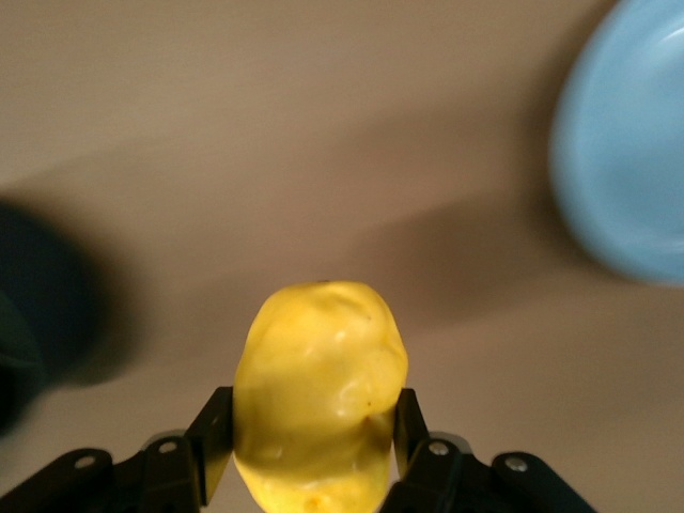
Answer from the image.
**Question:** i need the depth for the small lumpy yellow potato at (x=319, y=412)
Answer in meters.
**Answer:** Roughly 0.131 meters

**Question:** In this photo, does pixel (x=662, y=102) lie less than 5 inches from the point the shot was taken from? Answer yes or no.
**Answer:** No

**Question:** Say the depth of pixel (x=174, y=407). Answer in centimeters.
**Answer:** Roughly 35.8 centimeters

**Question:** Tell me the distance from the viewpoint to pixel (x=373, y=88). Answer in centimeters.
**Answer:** Roughly 25.7 centimeters

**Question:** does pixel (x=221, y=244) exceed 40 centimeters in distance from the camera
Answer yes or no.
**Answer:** No

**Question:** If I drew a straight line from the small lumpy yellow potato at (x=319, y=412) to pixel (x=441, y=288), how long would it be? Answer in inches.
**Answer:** Roughly 7.4 inches

